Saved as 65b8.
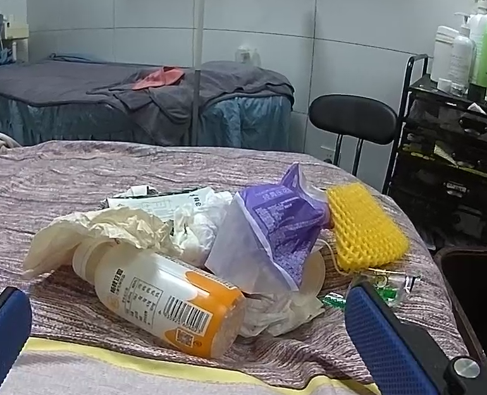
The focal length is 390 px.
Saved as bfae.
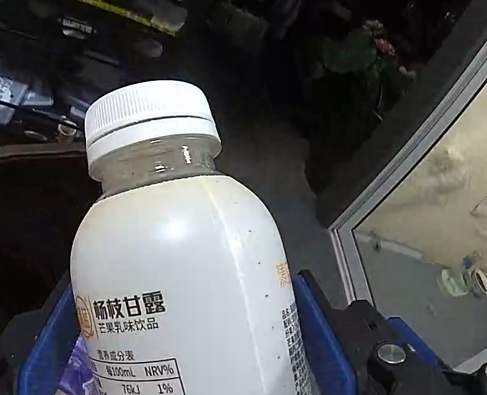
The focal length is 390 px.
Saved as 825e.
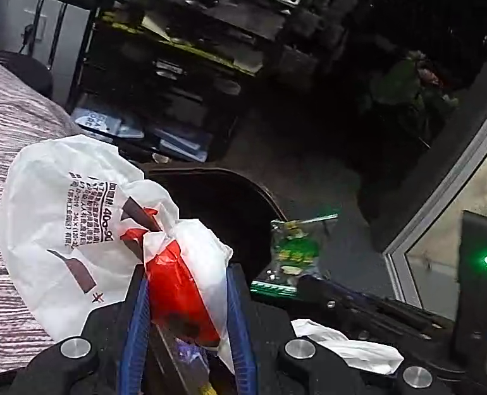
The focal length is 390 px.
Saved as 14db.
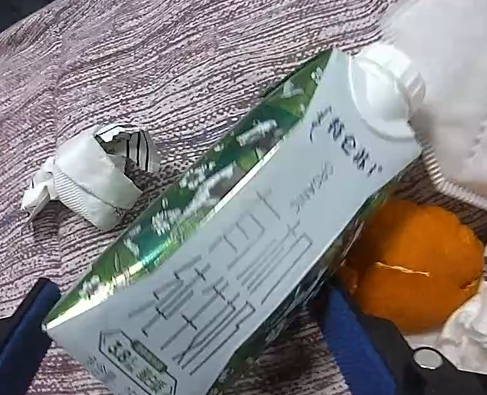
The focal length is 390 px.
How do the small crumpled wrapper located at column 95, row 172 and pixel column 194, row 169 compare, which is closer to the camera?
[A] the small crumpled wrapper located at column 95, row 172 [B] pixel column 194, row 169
[B] pixel column 194, row 169
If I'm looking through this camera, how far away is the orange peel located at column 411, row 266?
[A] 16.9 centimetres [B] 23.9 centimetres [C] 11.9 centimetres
[C] 11.9 centimetres
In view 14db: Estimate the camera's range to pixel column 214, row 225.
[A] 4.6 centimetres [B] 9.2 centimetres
[B] 9.2 centimetres
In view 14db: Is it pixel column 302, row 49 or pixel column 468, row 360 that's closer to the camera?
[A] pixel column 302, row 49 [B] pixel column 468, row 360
[B] pixel column 468, row 360
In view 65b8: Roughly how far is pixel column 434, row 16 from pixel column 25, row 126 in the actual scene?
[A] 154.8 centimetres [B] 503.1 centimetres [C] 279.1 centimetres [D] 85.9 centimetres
[A] 154.8 centimetres
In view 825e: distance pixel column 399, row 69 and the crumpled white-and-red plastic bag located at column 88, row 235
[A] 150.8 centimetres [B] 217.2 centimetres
[B] 217.2 centimetres
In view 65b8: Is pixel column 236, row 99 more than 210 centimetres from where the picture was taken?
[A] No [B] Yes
[A] No
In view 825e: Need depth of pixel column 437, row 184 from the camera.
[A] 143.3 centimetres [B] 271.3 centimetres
[A] 143.3 centimetres
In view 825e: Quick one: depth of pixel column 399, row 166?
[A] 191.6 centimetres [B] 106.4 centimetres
[A] 191.6 centimetres
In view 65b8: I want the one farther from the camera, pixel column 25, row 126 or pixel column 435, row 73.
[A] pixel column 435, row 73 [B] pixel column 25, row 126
[B] pixel column 25, row 126
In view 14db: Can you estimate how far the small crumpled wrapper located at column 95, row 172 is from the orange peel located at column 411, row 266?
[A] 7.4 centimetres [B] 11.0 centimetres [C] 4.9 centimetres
[B] 11.0 centimetres
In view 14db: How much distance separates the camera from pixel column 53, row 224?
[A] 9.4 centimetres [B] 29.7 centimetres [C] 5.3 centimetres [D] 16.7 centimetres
[D] 16.7 centimetres
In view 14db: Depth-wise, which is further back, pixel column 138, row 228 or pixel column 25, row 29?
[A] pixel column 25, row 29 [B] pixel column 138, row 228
[A] pixel column 25, row 29
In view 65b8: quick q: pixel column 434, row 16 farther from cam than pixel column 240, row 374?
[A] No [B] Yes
[B] Yes
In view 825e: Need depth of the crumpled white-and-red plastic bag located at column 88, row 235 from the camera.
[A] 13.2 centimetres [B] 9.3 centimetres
[A] 13.2 centimetres
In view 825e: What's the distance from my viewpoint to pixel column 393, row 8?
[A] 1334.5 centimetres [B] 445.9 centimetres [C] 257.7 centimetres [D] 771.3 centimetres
[C] 257.7 centimetres
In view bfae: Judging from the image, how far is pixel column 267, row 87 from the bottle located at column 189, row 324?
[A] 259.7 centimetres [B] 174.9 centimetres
[A] 259.7 centimetres
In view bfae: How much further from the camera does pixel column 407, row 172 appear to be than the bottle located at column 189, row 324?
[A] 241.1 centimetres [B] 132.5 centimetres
[B] 132.5 centimetres
